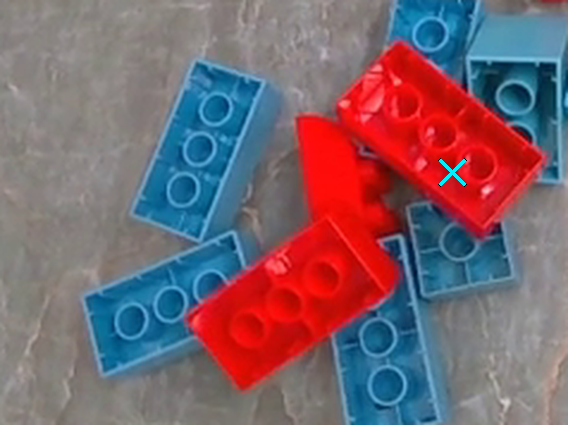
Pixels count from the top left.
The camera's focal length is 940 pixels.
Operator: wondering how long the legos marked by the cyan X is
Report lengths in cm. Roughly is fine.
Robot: 7cm
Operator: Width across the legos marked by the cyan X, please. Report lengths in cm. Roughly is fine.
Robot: 4cm
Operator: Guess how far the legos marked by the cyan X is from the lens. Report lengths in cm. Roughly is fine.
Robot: 30cm
